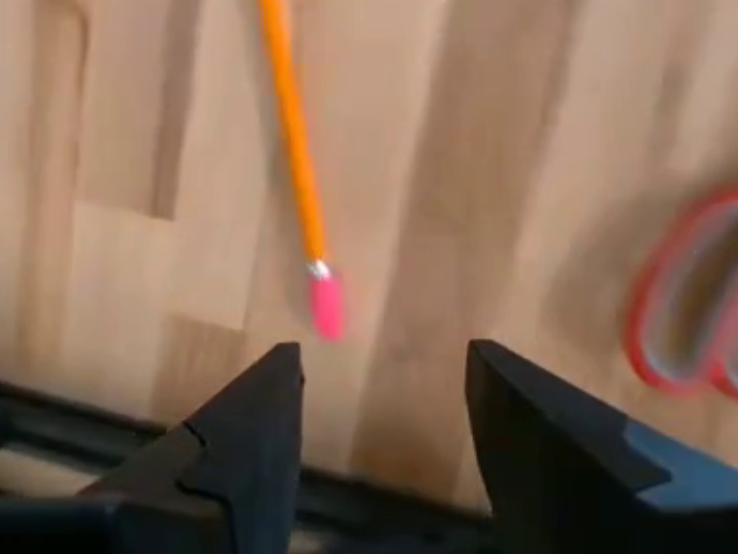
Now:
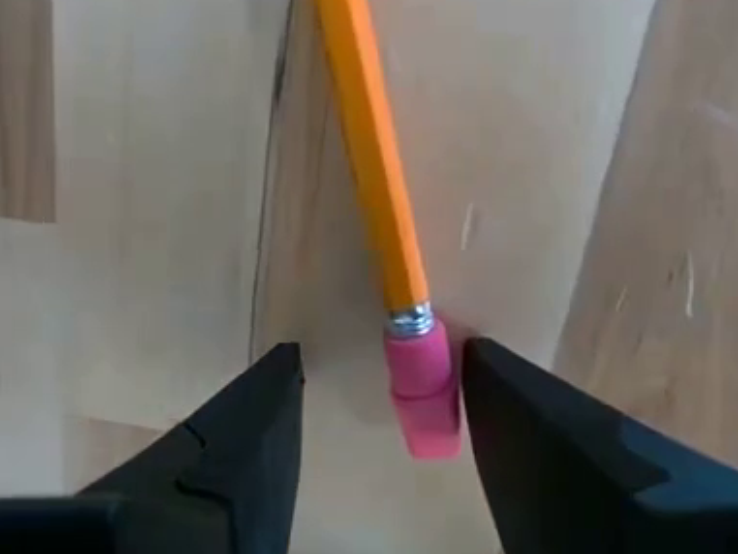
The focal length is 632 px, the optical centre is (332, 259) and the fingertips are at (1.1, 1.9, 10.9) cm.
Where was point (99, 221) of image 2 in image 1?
[193, 220]
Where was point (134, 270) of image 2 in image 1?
[205, 243]
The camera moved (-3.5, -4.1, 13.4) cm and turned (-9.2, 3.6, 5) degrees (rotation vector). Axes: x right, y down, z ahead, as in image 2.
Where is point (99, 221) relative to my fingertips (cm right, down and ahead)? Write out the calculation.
Match in image 1: (193, 220)
Lens distortion: small
Corrected for the turn = (193, 220) rotated by (9.2, -3.6, -5) degrees = (140, 129)
Shift in y = 129 - 221 = -92 px
Pixels from centre = 129 - 259 = -130 px
Depth = (focal length * move down - pixels from centre * move ahead) / shift = (632 * (-4.1) - (-130) * 13.4) / (-92) = (-2591.2 - (-1742)) / (-92) = -849.2 / (-92) = 9.2 cm
Right of the camera = (x - centre x) * depth / focal length = (99 - 332) * 9.2 / 632 = -3.4 cm
Down from the camera = (y - centre y) * depth / focal length = (221 - 259) * 9.2 / 632 = -0.6 cm
Offset = (right, down, depth) - fingertips = (-3.4, -0.6, 9.2) - (1.1, 1.9, 10.9) = (-4.5, -2.5, -1.7) cm
Between the fingers? no
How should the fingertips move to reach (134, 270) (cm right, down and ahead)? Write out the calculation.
Match in image 1: (205, 243)
Lens distortion: small
Corrected for the turn = (205, 243) rotated by (9.2, -3.6, -5) degrees = (155, 153)
Shift in y = 153 - 270 = -117 px
Pixels from centre = 153 - 259 = -106 px
Depth = (focal length * move down - pixels from centre * move ahead) / shift = (632 * (-4.1) - (-106) * 13.4) / (-117) = (-2591.2 - (-1420.4)) / (-117) = -1170.8 / (-117) = 10.0 cm
Right of the camera = (x - centre x) * depth / focal length = (134 - 332) * 10.0 / 632 = -3.1 cm
Down from the camera = (y - centre y) * depth / focal length = (270 - 259) * 10.0 / 632 = 0.2 cm
Offset = (right, down, depth) - fingertips = (-3.1, 0.2, 10.0) - (1.1, 1.9, 10.9) = (-4.2, -1.7, -0.9) cm
Between the fingers? no
